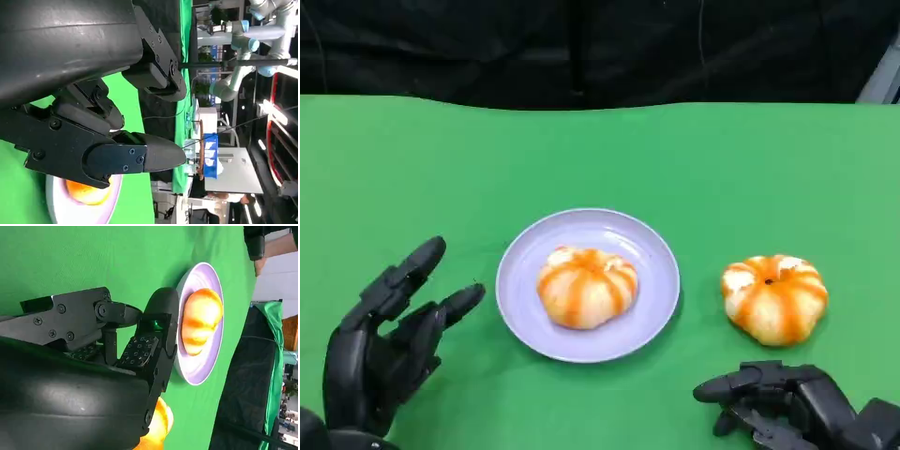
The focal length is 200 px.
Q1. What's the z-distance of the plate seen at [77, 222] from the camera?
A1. Approx. 0.3 m.

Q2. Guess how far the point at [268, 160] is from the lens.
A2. Approx. 5.2 m.

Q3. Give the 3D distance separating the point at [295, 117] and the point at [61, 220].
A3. Approx. 5.6 m.

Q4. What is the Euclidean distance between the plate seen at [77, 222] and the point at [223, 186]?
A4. Approx. 1.3 m.

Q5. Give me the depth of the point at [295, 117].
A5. Approx. 4.7 m.

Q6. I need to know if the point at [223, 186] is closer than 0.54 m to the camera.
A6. No.

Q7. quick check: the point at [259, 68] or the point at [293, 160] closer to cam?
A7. The point at [259, 68].

